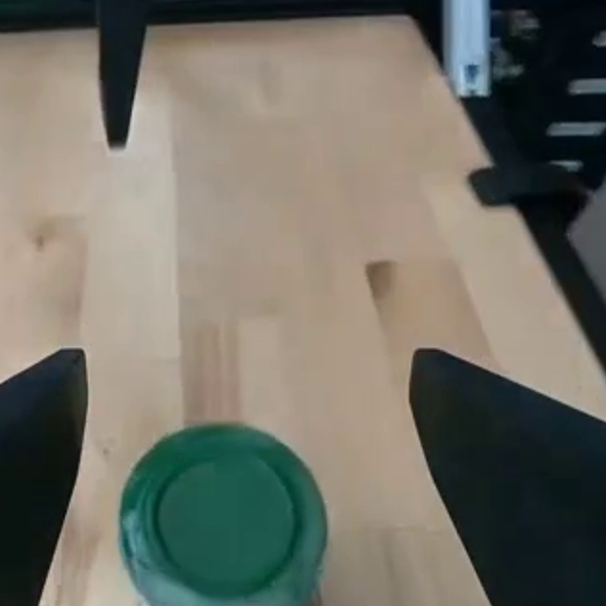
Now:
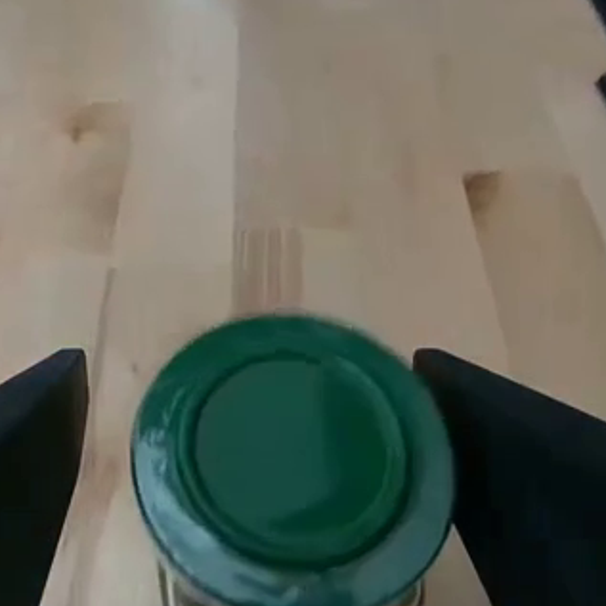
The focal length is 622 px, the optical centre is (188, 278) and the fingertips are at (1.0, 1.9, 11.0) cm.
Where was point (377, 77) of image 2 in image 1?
[292, 180]
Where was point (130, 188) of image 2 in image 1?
[89, 294]
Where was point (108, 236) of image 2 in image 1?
[73, 338]
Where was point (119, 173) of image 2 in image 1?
[78, 280]
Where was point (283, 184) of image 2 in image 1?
[219, 284]
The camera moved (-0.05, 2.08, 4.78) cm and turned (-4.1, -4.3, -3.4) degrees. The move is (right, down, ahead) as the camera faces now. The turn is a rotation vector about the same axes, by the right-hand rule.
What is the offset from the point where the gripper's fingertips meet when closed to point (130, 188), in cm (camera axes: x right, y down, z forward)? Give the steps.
Match in image 1: (89, 294)
Lens distortion: small
Without the rotation = (89, 294) rotated by (4.1, 4.3, 3.4) degrees = (137, 245)
Parallax in y = 245 - 188 = 57 px
Pixels from centre = 245 - 278 = -33 px
Depth = (focal length * move down - pixels from centre * move ahead) / parallax = (622 * 2.08 - (-33) * 4.78) / 57 = (1293.76 - (-157.74)) / 57 = 1451.5 / 57 = 25.5 cm
Right of the camera = (x - centre x) * depth / focal length = (130 - 188) * 25.5 / 622 = -2.4 cm
Down from the camera = (y - centre y) * depth / focal length = (188 - 278) * 25.5 / 622 = -3.7 cm
Offset = (right, down, depth) - fingertips = (-2.4, -3.7, 25.5) - (1.0, 1.9, 11.0) = (-3.4, -5.6, 14.5) cm
Between the fingers? no
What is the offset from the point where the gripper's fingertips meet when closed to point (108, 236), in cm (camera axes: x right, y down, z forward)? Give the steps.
Match in image 1: (73, 338)
Lens distortion: small
Without the rotation = (73, 338) rotated by (4.1, 4.3, 3.4) degrees = (119, 287)
Parallax in y = 287 - 236 = 51 px
Pixels from centre = 287 - 278 = 9 px
Depth = (focal length * move down - pixels from centre * move ahead) / parallax = (622 * 2.08 - 9 * 4.78) / 51 = (1293.76 - 43.02) / 51 = 1250.74 / 51 = 24.5 cm
Right of the camera = (x - centre x) * depth / focal length = (108 - 188) * 24.5 / 622 = -3.2 cm
Down from the camera = (y - centre y) * depth / focal length = (236 - 278) * 24.5 / 622 = -1.7 cm
Offset = (right, down, depth) - fingertips = (-3.2, -1.7, 24.5) - (1.0, 1.9, 11.0) = (-4.2, -3.6, 13.5) cm
Between the fingers? no
